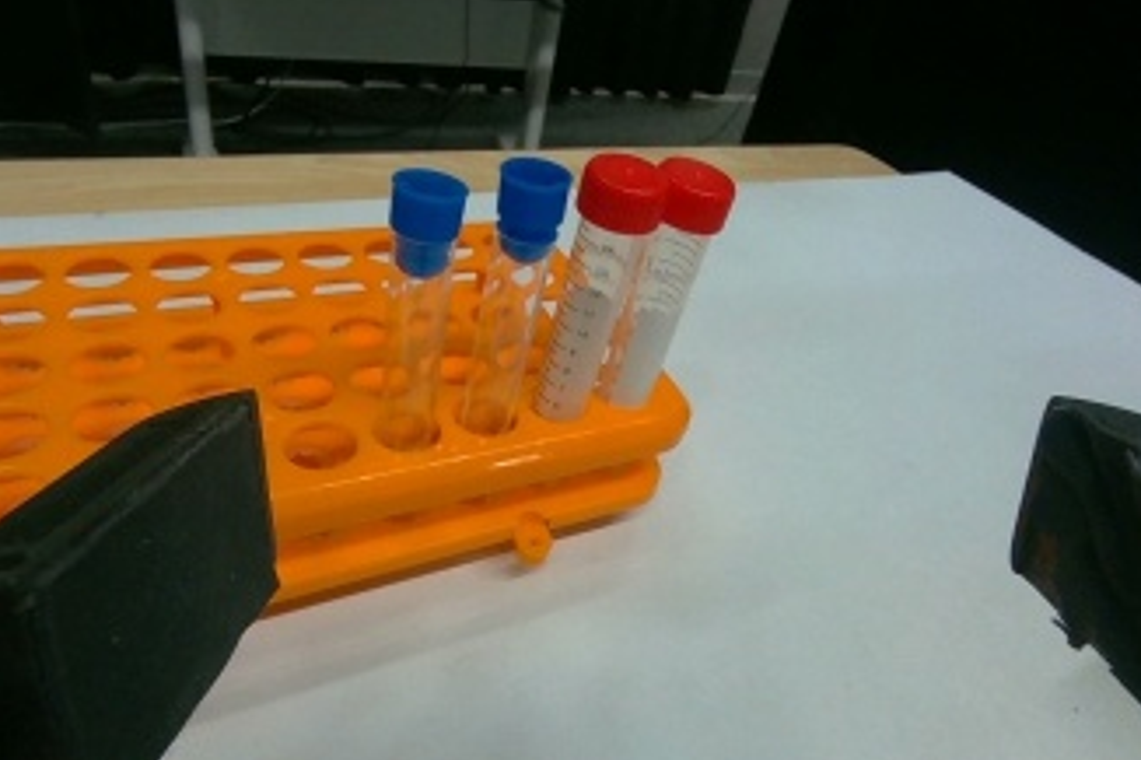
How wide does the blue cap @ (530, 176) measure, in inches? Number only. 0.6
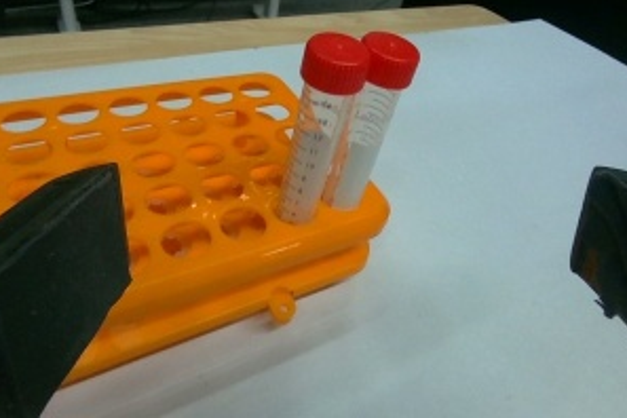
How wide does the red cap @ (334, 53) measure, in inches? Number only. 0.8
